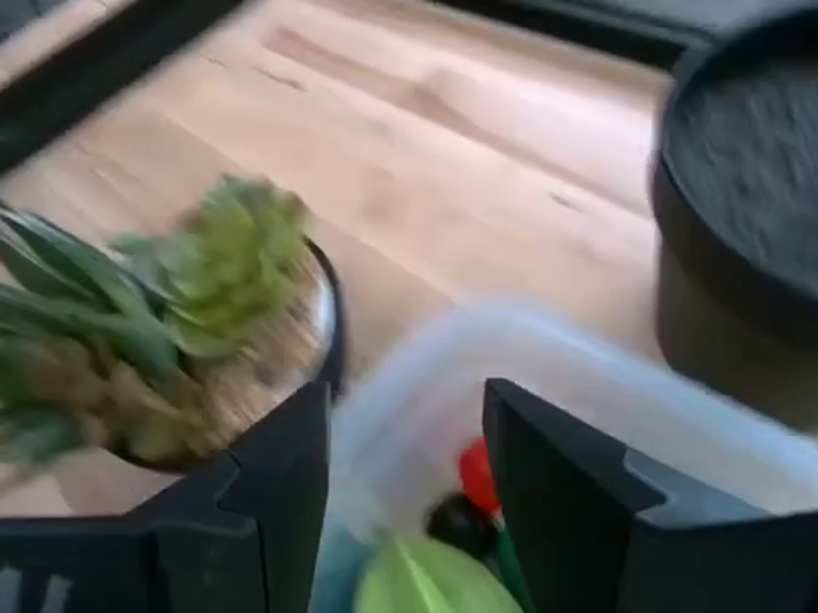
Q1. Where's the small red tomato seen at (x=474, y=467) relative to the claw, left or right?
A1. Right

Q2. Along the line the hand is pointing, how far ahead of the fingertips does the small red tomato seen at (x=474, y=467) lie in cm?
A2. Approximately 4.4 cm

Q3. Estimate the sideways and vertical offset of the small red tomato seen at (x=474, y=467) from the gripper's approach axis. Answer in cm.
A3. Right: 2.3 cm, down: 4.9 cm

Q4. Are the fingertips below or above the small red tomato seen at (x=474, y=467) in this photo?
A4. Above

